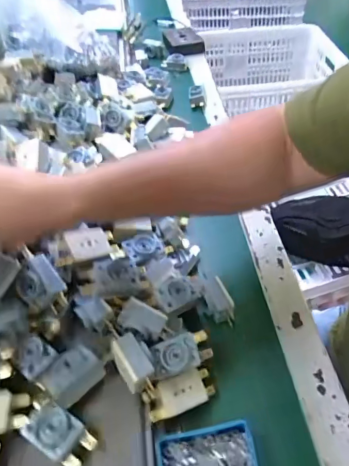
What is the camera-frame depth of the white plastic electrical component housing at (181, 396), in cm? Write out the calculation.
Opposite edges: (149, 415), (214, 389)
True span across the view ≈ 5.9 cm
Apparent span = √((214 - 149)² + (415 - 389)²) = 70 px
Focal length ≈ 380 px
Depth = focal length · true span / apparent span = 380 · 5.9 / 70 = 32.0 cm
